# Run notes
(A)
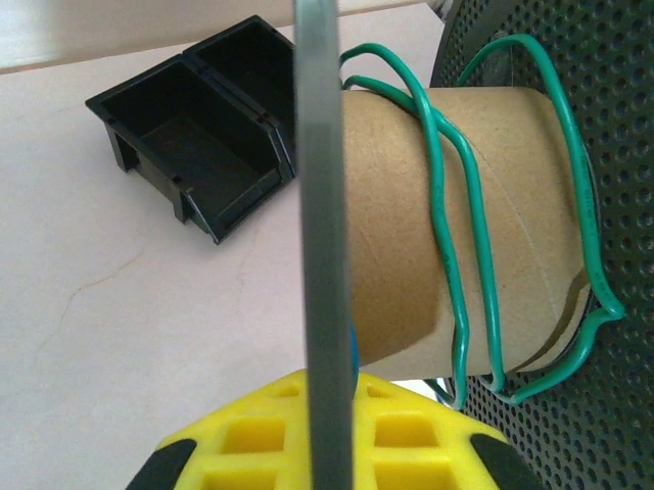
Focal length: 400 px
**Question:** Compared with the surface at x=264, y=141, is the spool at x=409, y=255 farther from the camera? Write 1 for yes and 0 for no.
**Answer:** 0

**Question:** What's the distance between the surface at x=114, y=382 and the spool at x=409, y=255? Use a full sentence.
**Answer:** The 3D distance between the surface at x=114, y=382 and the spool at x=409, y=255 comes to 35.4 centimeters.

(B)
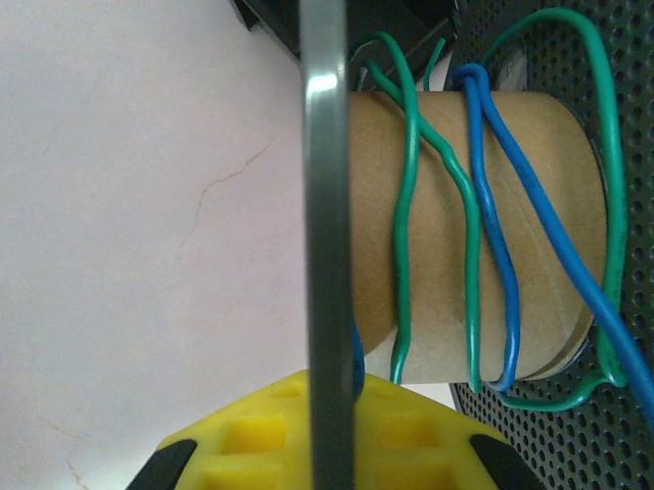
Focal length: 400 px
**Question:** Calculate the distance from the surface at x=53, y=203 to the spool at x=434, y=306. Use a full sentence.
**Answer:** The Euclidean distance from the surface at x=53, y=203 to the spool at x=434, y=306 measures 38.7 centimeters.

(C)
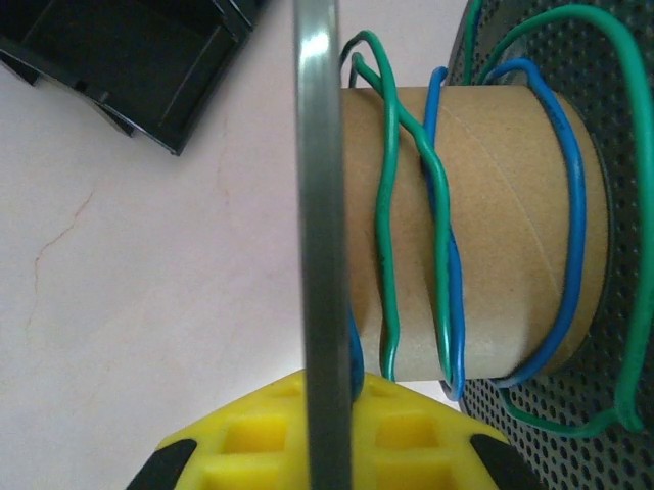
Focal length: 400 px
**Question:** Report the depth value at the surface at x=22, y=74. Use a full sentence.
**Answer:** As far as I can tell, the surface at x=22, y=74 is 31.5 centimeters from the camera.

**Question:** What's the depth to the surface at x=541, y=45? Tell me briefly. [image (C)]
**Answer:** The depth of the surface at x=541, y=45 is 10.5 centimeters.

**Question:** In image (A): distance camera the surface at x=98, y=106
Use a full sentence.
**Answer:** Seen from the camera, the surface at x=98, y=106 lies at a depth of 38.3 centimeters.

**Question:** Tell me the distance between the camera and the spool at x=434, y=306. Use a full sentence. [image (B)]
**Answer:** The distance from the camera to the spool at x=434, y=306 is 9.7 centimeters.

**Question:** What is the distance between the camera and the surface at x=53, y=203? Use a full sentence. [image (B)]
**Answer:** As far as I can tell, the surface at x=53, y=203 is 36.3 centimeters from the camera.

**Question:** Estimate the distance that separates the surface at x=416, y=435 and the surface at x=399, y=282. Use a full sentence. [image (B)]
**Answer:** From the surface at x=416, y=435 to the surface at x=399, y=282 it is 3.3 centimeters.

